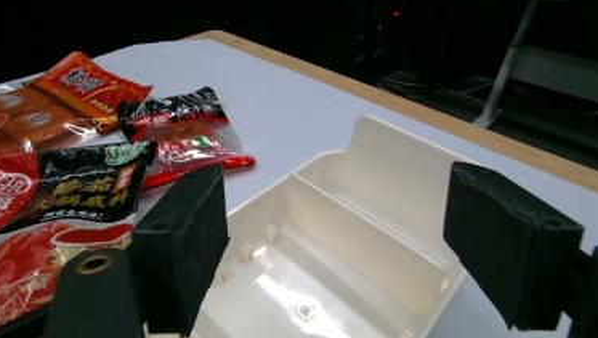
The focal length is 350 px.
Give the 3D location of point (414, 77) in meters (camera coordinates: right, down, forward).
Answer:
(0.683, -0.541, 2.028)

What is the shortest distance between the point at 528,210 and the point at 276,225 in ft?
0.746

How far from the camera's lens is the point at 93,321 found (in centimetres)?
5.0

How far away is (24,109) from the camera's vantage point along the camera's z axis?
401 mm

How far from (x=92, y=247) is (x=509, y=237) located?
0.258 metres

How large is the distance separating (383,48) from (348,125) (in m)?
1.719

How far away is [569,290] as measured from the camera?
66 millimetres

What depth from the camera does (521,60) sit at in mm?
1471

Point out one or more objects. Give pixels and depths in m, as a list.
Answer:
- tray (396, 164): 0.271 m

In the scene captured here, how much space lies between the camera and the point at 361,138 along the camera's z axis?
284mm

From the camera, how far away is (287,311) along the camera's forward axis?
0.241 m

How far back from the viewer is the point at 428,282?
212mm

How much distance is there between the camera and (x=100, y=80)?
1.560ft

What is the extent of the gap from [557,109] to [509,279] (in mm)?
2200

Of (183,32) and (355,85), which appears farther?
(183,32)

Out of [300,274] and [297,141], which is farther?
[297,141]

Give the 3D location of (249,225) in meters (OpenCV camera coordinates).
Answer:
(-0.036, 0.041, 0.260)

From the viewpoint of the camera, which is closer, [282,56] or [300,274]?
[300,274]
